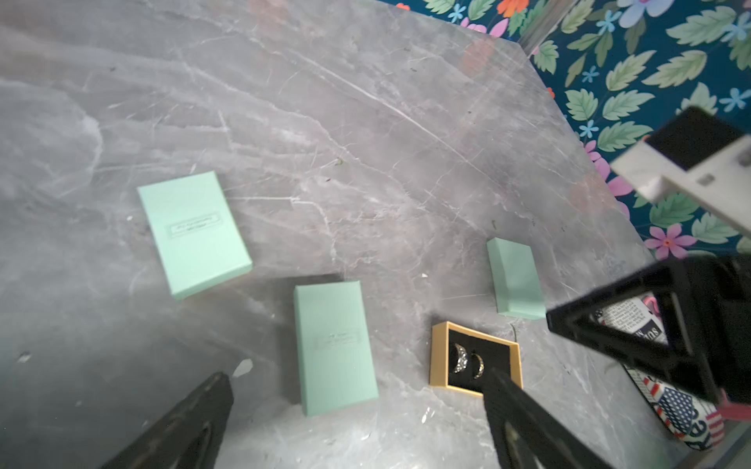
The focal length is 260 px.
The lateral correction needed for the mint-green box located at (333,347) is to the left.
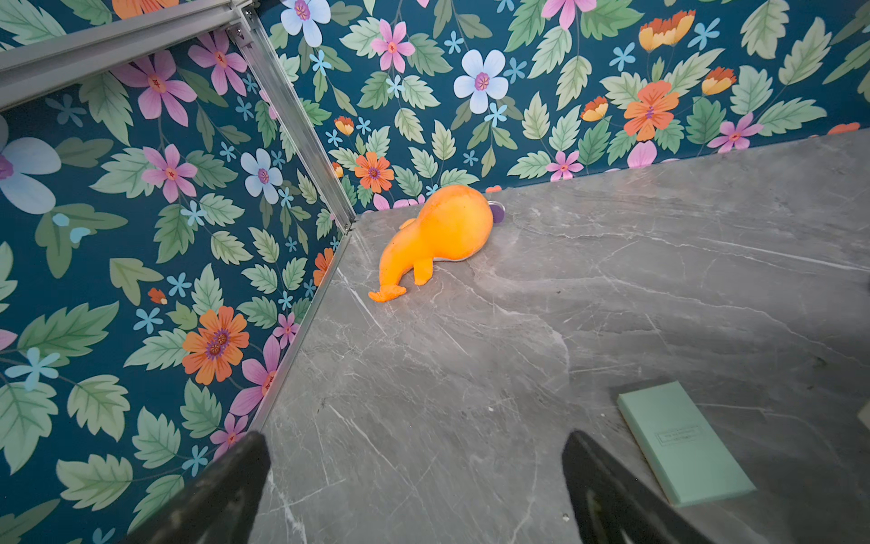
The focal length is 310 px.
The lateral correction needed for the orange plush toy is to the right.
